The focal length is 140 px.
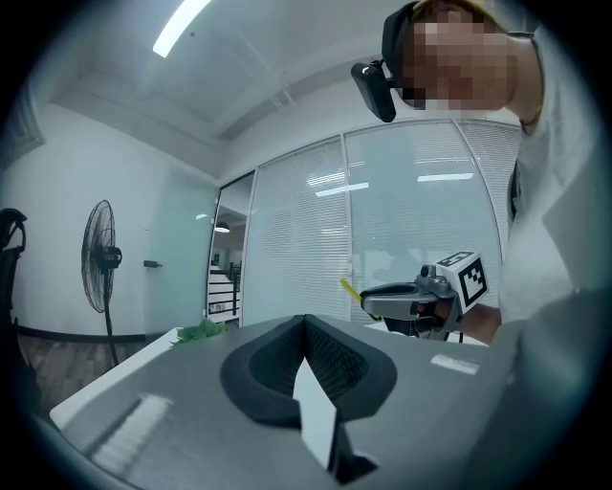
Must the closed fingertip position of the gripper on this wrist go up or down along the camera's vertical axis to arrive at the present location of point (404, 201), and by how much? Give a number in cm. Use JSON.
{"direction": "up", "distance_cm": 35.7}

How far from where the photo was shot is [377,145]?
1038 mm

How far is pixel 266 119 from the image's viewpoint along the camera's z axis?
193.9 centimetres

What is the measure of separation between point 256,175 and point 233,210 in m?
0.68

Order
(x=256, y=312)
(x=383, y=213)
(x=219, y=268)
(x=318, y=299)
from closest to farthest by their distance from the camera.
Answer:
1. (x=383, y=213)
2. (x=318, y=299)
3. (x=256, y=312)
4. (x=219, y=268)

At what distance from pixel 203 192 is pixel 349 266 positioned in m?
2.31

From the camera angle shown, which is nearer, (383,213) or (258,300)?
(383,213)

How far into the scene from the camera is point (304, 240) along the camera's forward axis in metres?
1.19

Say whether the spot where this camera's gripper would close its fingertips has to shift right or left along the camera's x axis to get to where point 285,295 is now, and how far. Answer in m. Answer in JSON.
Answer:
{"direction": "left", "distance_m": 0.188}

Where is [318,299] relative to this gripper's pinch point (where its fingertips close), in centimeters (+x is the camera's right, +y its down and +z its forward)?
(8.4, 35.9, 93.4)

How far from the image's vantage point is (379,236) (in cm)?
93.3

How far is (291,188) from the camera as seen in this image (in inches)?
53.98

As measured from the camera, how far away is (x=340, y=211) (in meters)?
1.09

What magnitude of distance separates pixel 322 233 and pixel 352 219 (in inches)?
9.83

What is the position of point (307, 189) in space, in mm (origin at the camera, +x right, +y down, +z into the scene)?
(7, -508, 1276)

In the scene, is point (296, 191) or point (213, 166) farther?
point (213, 166)

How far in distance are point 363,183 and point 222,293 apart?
8.395 ft

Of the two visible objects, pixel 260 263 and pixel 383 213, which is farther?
pixel 260 263

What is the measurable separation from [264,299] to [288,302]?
0.27 metres

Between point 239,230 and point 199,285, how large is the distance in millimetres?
1029

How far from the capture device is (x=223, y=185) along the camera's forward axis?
206.7 centimetres

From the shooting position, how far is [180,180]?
5.116 feet

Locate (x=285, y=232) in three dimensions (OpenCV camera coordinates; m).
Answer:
(-0.193, -0.111, 1.299)

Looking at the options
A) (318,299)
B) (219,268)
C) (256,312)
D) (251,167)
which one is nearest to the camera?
(318,299)

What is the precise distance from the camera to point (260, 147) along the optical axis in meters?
1.78

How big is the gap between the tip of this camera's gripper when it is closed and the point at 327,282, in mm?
967

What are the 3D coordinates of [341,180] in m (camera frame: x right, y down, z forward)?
(0.294, -0.534, 1.132)
